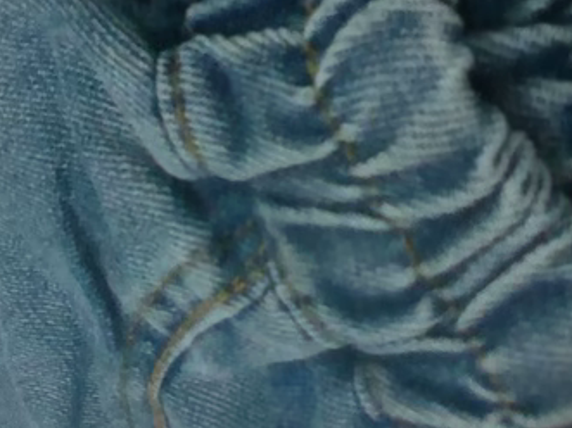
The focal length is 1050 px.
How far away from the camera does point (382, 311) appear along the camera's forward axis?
0.391 ft

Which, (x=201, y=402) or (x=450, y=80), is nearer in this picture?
(x=450, y=80)

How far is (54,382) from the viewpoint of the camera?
186mm

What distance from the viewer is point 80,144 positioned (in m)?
0.147

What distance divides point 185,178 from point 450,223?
0.038 metres

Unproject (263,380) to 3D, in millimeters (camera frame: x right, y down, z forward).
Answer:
(-3, 23, 147)

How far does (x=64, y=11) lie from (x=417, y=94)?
0.057 meters

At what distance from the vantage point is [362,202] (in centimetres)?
11.4

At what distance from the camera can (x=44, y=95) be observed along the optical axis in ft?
0.484

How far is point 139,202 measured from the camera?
14.1 centimetres

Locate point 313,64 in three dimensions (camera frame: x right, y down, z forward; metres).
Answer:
(0.003, -0.016, 0.112)

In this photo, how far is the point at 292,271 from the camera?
12.7 centimetres

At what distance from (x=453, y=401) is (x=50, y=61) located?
7.1 centimetres

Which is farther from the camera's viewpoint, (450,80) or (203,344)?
(203,344)

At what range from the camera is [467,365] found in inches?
4.56

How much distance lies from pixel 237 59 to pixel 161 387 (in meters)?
0.065

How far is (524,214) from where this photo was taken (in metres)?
0.104

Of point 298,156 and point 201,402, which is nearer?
point 298,156

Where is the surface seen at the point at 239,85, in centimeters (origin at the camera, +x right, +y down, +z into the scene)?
(-0.5, -1.5, 11.9)
